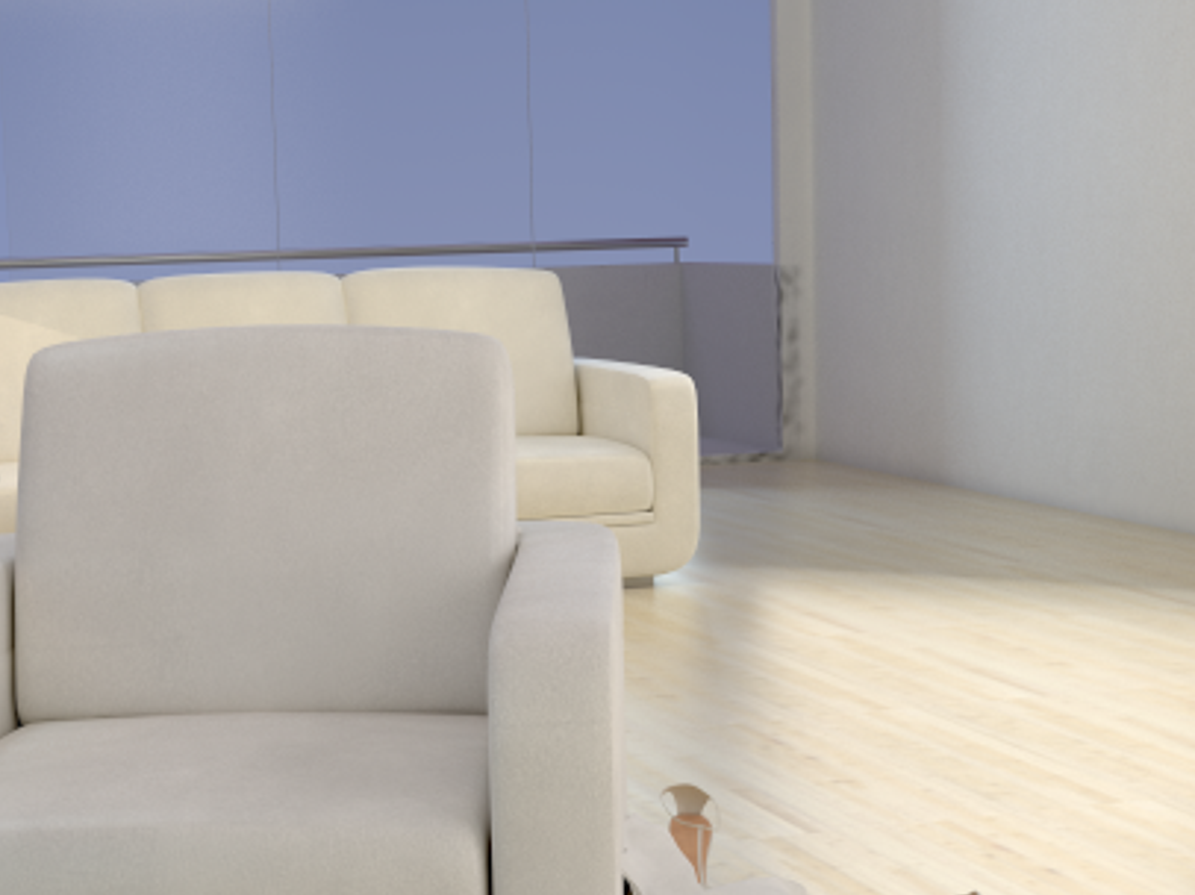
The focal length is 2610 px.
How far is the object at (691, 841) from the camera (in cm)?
379.2
